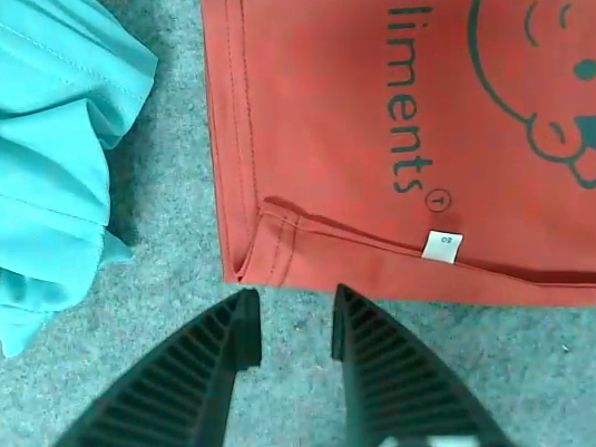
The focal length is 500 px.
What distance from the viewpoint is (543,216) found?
0.773 feet

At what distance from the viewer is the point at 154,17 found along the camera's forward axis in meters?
0.22

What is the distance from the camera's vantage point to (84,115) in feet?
0.60

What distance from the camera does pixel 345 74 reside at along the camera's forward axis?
21.9cm

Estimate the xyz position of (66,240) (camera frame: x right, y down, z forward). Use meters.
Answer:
(-0.089, 0.006, 0.192)

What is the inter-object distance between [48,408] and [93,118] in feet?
0.52

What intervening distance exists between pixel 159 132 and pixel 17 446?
0.18 m

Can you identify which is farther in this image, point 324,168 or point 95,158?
point 324,168

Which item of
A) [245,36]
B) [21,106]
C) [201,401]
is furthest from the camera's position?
[245,36]

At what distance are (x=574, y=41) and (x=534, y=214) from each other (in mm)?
77

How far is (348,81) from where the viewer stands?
0.719 feet

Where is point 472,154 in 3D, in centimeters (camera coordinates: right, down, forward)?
(7.9, -3.1, 22.9)

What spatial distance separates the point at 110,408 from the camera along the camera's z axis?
0.292ft

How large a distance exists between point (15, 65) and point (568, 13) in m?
0.22

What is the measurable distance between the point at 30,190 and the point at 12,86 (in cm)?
3.7

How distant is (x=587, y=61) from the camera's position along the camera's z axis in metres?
0.22

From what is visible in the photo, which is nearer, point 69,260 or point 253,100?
point 69,260

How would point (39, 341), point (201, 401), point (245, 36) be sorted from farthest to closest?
point (39, 341)
point (245, 36)
point (201, 401)

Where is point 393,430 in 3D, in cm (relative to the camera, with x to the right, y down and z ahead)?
(1.6, 3.4, 8.4)

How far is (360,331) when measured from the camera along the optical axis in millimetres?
112

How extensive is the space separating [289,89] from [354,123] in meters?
0.03

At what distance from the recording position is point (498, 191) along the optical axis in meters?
0.23
